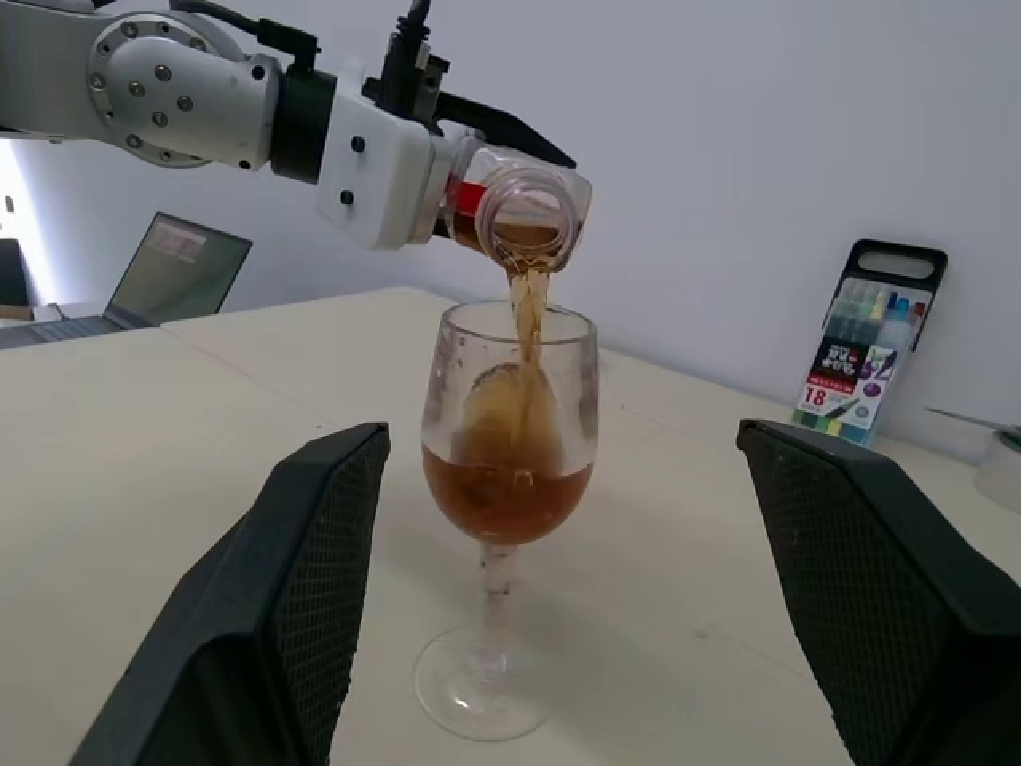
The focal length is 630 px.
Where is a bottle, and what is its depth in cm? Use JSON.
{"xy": [516, 206], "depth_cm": 23.8}
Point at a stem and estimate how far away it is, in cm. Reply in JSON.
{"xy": [498, 557], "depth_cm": 26.1}
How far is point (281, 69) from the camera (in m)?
0.253
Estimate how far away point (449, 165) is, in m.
0.231
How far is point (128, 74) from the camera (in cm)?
23.1
